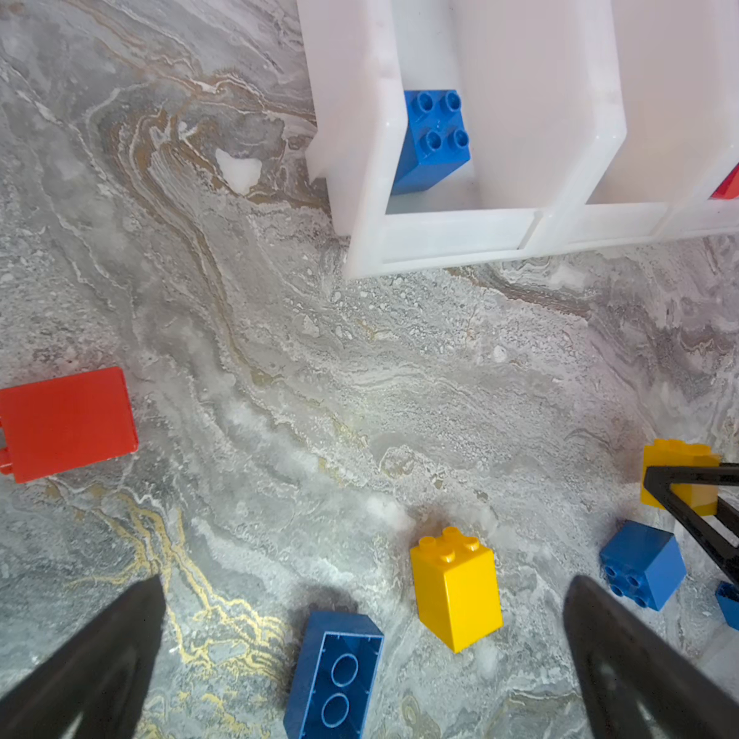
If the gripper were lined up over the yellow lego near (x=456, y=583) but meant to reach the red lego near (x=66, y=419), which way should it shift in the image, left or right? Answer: left
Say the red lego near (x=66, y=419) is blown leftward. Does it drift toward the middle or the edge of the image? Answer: the edge
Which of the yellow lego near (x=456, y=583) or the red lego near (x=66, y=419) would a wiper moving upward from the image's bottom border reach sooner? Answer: the yellow lego
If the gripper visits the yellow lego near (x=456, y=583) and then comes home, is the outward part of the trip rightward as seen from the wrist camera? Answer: yes
